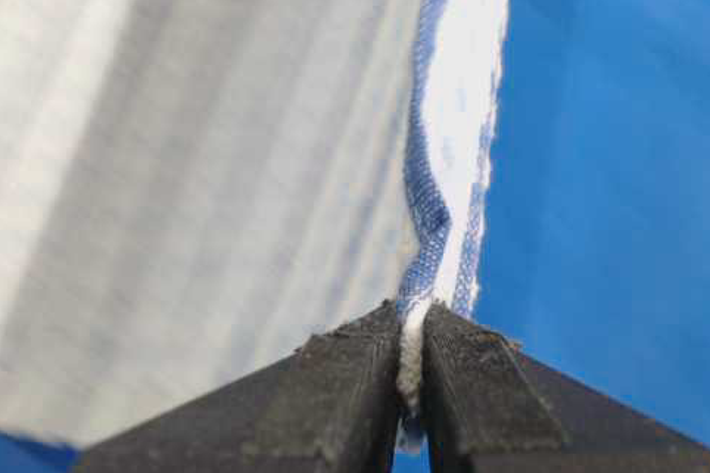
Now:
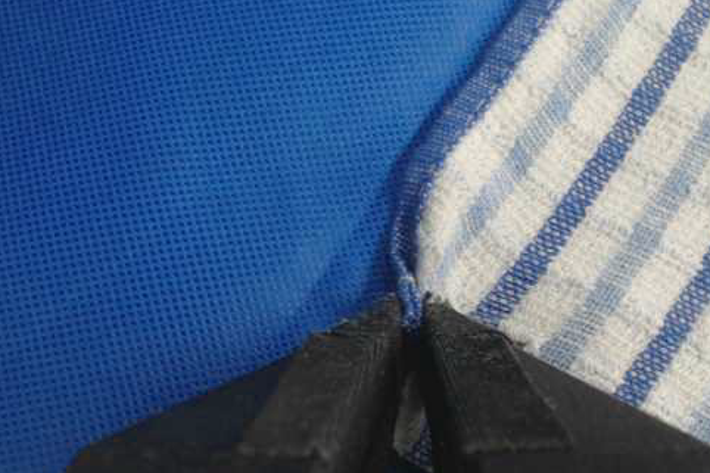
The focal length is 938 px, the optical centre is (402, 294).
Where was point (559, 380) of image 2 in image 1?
on the gripper
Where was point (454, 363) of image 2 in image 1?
on the gripper
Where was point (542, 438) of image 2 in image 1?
on the gripper
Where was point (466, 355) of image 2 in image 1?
on the gripper
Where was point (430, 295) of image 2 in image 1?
moved
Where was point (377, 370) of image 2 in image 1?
on the gripper
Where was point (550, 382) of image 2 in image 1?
on the gripper
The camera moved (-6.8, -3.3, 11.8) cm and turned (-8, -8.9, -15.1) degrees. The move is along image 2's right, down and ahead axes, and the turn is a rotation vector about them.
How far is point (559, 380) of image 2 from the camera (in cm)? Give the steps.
Same point in image 1: it moves with the camera, so can't triangulate
Depth by eye ≈ 11.3 cm
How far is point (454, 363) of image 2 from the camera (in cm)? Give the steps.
Same point in image 1: it moves with the camera, so can't triangulate
Depth by eye ≈ 12.0 cm
